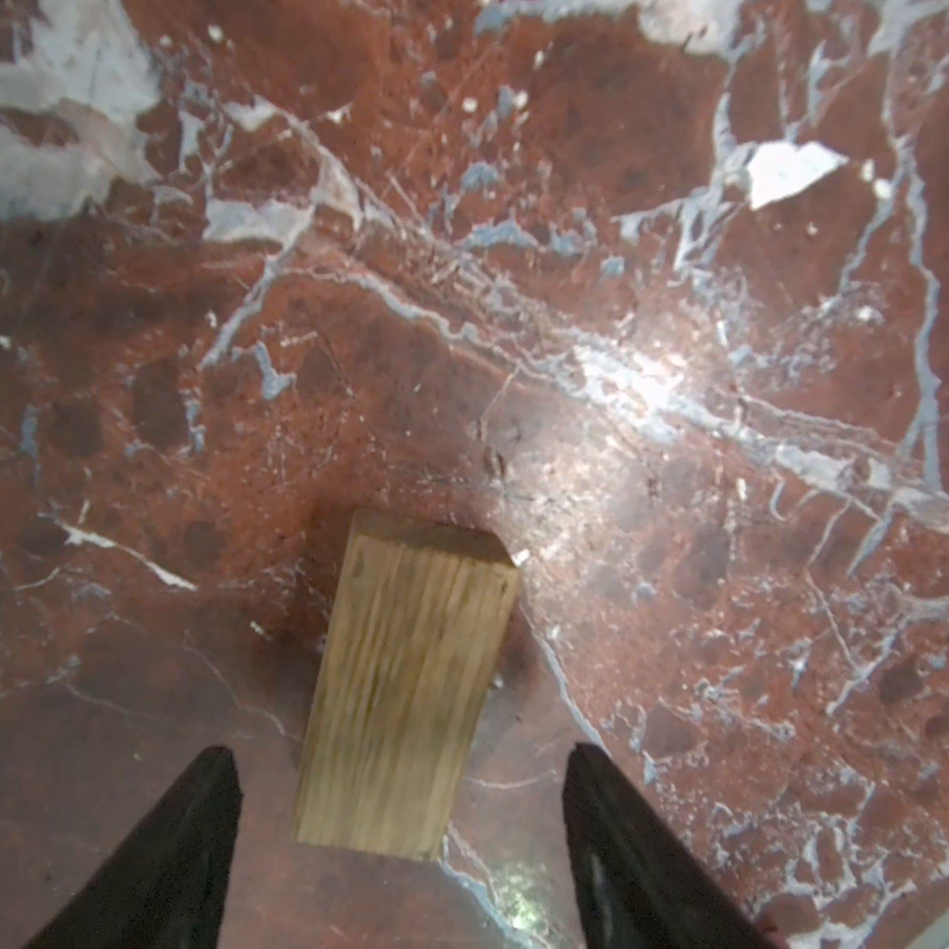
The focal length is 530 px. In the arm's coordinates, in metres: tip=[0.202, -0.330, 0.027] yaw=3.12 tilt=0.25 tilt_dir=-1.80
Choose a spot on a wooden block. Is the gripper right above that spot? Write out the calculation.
Wooden block: at (405, 690)
Spot straight below the gripper: (400, 760)
Error right in the image ~ 0.002 m
Error up in the image ~ 0.014 m
Image right, in the arm's axes = (cos(yaw), sin(yaw)) = (cos(3.12), sin(3.12)) = (-1.000, 0.022)
Image up, in the arm's axes = (-sin(yaw), cos(yaw)) = (-0.022, -1.000)
Move = error right * image right + error up * image up = 0.002 * (-1.000, 0.022) + 0.014 * (-0.022, -1.000) = (-0.002, -0.014) m
Goal = tip + move = (0.202, -0.330) + (-0.002, -0.014) = (0.200, -0.344) m
Length of the move = sqrt((-0.002)**2 + (-0.014)**2) = 0.014 m
Lined up (within 0.02 m)? 0.014 < 0.02, so yes
